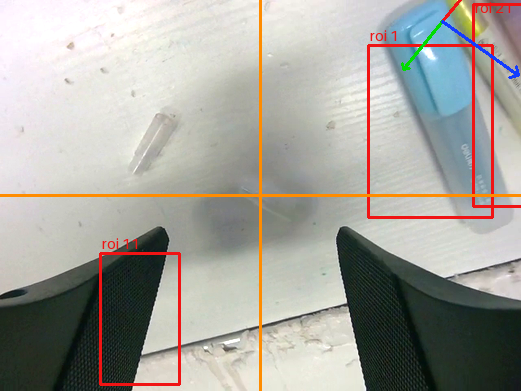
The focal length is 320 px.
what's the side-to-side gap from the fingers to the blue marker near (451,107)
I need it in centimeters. 8.8 right
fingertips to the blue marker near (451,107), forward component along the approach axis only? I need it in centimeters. 3.7
